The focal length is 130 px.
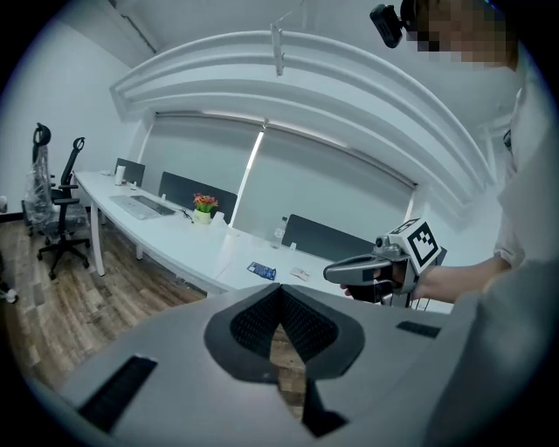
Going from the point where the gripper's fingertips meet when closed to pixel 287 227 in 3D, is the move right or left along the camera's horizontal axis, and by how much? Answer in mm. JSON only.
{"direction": "right", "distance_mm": 47}

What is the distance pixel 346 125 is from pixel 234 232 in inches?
49.10

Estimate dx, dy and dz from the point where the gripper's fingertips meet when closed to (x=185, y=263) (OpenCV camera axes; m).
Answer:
(-0.338, 0.097, 0.282)

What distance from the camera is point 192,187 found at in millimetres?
926

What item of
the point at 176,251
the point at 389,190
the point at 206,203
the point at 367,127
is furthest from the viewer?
the point at 389,190

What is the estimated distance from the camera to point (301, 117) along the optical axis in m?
0.992

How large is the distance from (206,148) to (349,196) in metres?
1.556

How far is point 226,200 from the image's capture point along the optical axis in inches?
36.37

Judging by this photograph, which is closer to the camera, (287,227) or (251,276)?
(251,276)

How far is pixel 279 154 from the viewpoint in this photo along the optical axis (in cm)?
117.3

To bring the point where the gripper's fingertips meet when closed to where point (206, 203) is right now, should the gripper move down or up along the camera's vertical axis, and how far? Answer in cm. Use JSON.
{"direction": "up", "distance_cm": 16.4}

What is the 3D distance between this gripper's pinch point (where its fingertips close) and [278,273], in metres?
0.492

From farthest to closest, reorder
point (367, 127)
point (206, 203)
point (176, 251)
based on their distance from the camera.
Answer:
point (367, 127)
point (206, 203)
point (176, 251)

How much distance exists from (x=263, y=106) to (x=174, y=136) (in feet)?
3.945

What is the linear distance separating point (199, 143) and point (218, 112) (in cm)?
41.3

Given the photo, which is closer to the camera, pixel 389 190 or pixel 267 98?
pixel 267 98

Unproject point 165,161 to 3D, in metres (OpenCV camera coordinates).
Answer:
(-1.431, -0.732, 1.260)

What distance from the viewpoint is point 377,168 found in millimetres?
1111

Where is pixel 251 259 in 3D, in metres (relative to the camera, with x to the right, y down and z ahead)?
(-0.138, 0.188, 0.608)

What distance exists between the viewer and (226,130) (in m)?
1.180

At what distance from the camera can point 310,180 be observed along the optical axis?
3.854 feet

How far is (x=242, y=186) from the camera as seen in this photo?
1226mm

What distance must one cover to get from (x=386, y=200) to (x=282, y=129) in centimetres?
126.4

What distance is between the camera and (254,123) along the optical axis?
1141 mm

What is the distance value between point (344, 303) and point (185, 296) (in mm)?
1424

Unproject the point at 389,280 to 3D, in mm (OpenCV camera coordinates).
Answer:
(174, 96, 162)

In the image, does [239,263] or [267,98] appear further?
[267,98]
